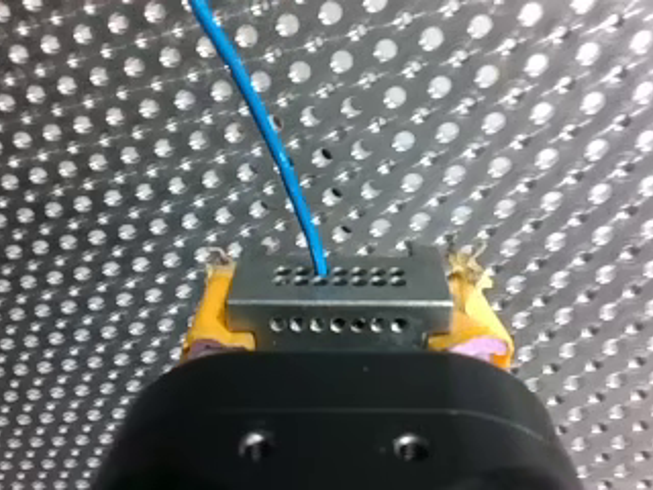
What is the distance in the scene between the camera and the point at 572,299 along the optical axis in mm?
296

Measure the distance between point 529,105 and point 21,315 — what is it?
32.8 cm

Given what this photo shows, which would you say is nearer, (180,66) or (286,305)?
(286,305)

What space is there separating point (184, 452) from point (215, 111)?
0.24 metres

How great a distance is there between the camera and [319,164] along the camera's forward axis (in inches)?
11.73

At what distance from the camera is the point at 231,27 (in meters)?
0.28

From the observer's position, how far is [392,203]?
0.30 metres

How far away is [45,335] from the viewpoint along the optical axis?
39.3cm

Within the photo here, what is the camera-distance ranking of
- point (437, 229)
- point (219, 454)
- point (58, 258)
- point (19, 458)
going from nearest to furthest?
1. point (219, 454)
2. point (437, 229)
3. point (58, 258)
4. point (19, 458)

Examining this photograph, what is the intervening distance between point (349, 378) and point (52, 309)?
0.34 m

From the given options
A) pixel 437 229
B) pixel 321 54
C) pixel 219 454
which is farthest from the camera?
pixel 437 229

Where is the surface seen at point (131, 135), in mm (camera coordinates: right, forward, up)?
(-100, 316, 56)

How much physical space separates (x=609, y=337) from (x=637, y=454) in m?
0.07

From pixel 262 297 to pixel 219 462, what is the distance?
4.9cm

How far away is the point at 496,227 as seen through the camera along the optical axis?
28.9cm

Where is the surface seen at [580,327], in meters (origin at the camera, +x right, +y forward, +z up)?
(0.126, 0.301, -0.041)

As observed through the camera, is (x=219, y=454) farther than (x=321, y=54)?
No

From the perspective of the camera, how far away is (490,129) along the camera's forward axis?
271mm

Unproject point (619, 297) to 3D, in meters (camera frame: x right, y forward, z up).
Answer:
(0.139, 0.289, -0.025)

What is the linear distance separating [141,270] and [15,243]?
81mm

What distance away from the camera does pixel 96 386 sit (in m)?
0.40

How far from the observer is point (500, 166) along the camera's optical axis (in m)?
0.28

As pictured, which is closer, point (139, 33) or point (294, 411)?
point (294, 411)
